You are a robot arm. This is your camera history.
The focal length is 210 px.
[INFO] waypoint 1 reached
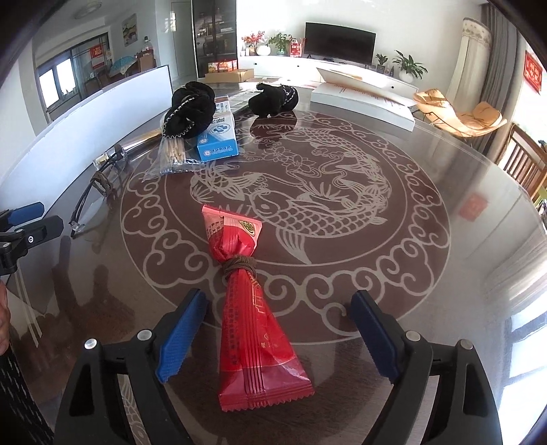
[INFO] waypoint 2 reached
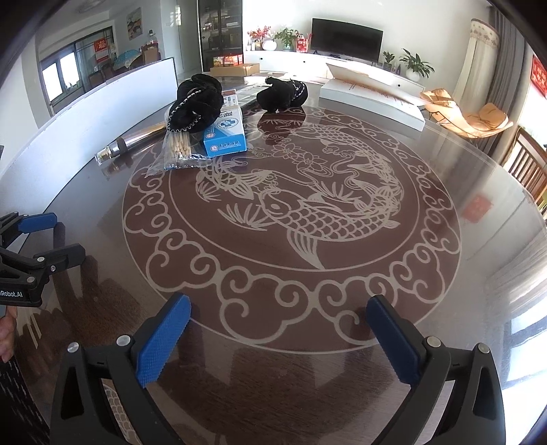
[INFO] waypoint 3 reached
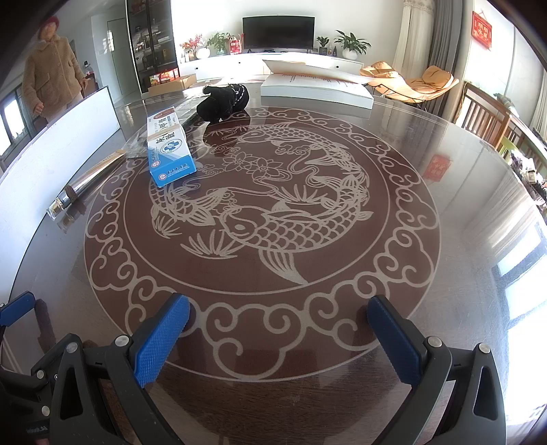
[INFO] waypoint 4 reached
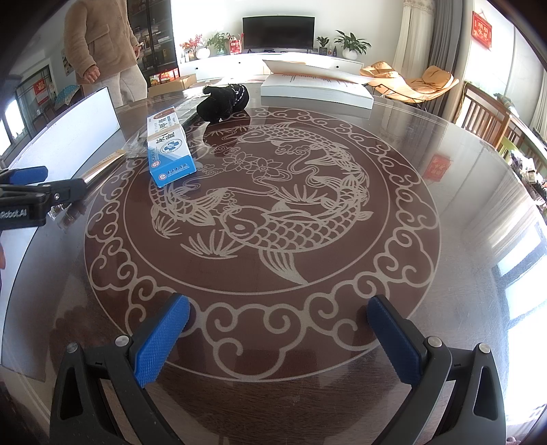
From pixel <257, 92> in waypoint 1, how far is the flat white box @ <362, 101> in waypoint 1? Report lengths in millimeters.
204
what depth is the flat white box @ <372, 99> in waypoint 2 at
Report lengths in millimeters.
296
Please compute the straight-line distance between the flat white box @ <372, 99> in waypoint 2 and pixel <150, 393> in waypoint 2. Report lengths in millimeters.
470
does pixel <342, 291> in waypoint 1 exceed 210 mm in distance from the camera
no
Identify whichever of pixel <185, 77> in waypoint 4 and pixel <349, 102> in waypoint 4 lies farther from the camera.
pixel <185, 77> in waypoint 4
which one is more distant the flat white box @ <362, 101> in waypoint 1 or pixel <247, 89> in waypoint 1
pixel <247, 89> in waypoint 1
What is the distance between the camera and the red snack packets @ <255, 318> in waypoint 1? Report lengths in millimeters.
86
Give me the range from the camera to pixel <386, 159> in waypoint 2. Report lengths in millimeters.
214
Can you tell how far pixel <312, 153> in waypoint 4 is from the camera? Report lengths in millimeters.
206
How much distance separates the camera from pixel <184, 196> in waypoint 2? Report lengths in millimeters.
168
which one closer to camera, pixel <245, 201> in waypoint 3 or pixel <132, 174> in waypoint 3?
pixel <245, 201> in waypoint 3
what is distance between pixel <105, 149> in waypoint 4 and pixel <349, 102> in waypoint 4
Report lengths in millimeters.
442
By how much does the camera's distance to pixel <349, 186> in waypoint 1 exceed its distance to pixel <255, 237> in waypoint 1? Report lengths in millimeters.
63
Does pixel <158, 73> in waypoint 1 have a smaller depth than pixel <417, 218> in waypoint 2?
no
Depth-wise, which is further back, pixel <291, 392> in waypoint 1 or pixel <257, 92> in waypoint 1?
pixel <257, 92> in waypoint 1
